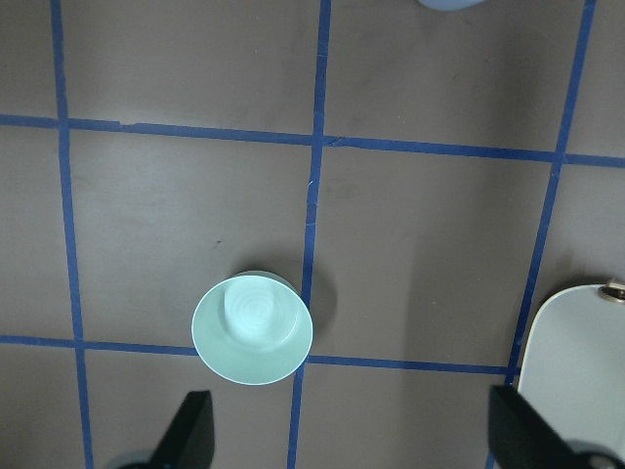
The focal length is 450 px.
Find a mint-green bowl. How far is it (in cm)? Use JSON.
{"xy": [252, 324], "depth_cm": 48.7}
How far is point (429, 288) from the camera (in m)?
0.481
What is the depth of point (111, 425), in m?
0.521
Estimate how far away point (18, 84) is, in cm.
42.3
